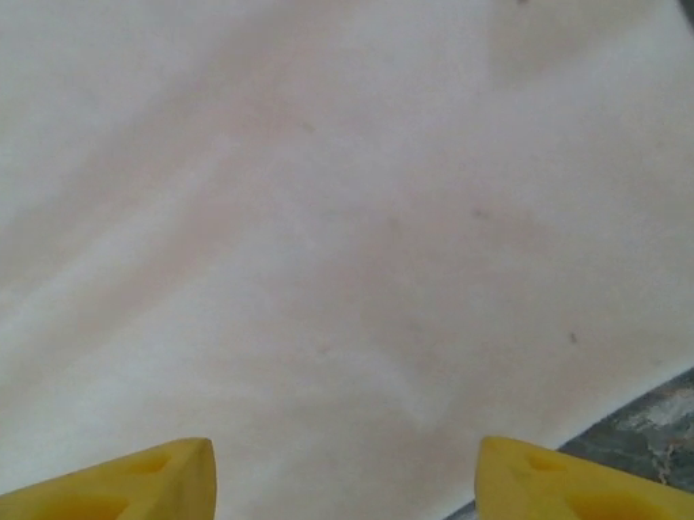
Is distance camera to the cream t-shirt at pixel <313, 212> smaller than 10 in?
yes
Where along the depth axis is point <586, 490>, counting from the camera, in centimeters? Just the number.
7.0
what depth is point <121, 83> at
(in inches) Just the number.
5.6
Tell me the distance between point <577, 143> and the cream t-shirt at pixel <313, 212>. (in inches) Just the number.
2.5
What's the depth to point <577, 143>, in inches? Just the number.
4.8
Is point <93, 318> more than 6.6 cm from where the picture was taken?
yes
